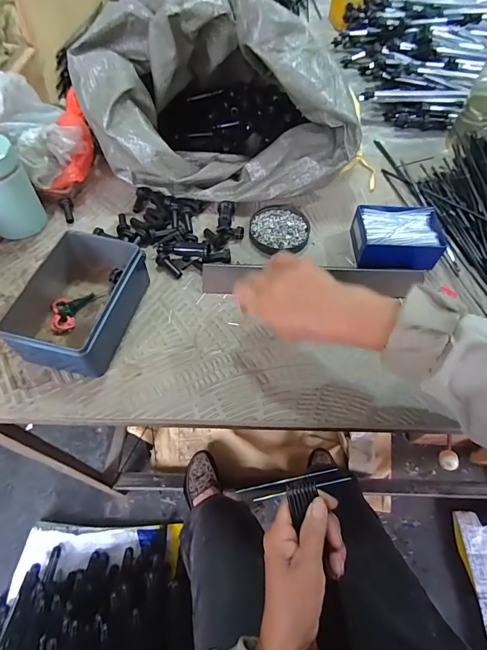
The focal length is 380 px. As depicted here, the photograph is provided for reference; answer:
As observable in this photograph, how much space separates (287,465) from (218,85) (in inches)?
35.00

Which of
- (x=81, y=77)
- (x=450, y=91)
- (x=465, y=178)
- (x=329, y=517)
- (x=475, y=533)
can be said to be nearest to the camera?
(x=329, y=517)

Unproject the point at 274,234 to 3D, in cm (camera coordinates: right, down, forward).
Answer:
(4.5, -12.7, 53.4)

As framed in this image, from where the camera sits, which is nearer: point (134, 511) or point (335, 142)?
point (335, 142)

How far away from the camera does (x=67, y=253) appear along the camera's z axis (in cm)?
47.5

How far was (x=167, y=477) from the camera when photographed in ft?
3.36

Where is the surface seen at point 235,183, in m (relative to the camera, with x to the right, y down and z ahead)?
(-0.011, -0.203, 0.547)

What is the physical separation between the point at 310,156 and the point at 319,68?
4.10 inches

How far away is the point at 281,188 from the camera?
545mm

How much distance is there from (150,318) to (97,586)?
0.77 metres

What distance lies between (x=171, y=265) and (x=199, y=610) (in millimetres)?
440

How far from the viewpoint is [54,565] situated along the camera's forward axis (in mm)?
1036

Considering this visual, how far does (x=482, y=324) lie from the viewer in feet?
1.00

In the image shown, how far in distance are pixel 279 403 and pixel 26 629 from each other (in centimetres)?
94.7

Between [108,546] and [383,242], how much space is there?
104.6 cm

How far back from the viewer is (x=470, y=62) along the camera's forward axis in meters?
0.67

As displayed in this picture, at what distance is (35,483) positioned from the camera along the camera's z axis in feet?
3.81

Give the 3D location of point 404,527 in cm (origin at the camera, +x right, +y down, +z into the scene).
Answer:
(45.7, 57.1, 107.3)

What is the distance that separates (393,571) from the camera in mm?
509

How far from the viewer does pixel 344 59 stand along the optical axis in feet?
2.70

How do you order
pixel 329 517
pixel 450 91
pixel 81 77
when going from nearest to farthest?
pixel 329 517 < pixel 81 77 < pixel 450 91

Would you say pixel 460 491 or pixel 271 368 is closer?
pixel 271 368

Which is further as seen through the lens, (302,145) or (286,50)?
(302,145)
